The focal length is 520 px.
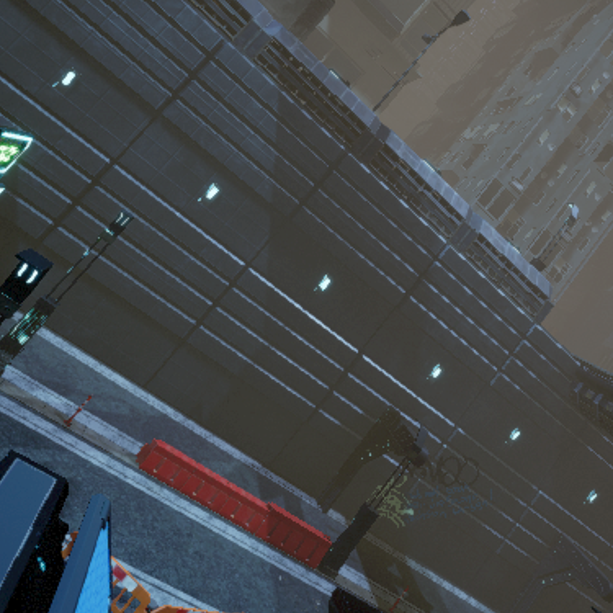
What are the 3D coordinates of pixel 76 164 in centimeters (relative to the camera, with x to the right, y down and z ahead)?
(-785, -507, 1899)

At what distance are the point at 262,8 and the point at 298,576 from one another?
19.8 meters

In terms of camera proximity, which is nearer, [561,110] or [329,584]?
[329,584]

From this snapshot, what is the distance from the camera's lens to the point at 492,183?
36.5 meters

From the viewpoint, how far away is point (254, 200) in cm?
2040

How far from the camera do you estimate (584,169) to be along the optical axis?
37.4 meters

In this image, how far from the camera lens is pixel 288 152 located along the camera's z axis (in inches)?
784

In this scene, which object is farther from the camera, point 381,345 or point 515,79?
point 515,79

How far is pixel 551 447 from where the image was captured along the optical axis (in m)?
25.7

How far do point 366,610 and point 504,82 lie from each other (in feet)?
153

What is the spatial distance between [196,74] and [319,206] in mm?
6619

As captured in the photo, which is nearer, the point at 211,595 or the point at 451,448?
the point at 211,595

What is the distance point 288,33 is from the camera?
1966 cm

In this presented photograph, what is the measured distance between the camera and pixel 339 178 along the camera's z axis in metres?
20.5

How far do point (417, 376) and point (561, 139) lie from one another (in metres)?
25.0

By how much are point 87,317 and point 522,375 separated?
18490 mm

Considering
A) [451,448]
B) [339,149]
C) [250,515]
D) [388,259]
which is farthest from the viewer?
[451,448]

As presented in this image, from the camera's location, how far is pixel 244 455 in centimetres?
2270

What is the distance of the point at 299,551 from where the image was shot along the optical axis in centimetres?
1858

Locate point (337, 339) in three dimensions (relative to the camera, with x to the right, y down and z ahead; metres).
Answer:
(1.39, 1.22, 22.16)

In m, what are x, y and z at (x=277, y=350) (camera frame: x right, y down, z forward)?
(-1.04, 1.60, 21.91)

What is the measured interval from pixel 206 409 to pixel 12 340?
8340mm

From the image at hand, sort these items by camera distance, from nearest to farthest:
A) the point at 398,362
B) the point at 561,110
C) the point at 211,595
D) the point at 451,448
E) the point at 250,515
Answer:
the point at 211,595, the point at 250,515, the point at 398,362, the point at 451,448, the point at 561,110
